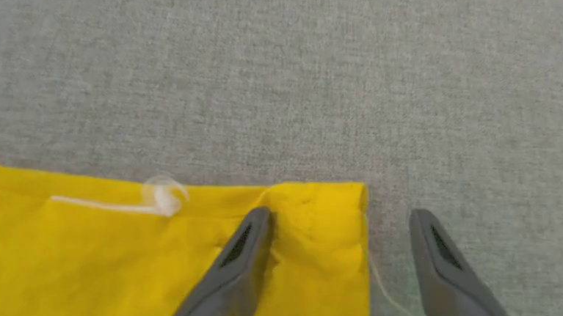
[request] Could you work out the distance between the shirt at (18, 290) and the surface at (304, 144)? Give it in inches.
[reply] 3
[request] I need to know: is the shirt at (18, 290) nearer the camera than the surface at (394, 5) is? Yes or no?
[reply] yes
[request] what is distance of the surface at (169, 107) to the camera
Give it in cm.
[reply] 12
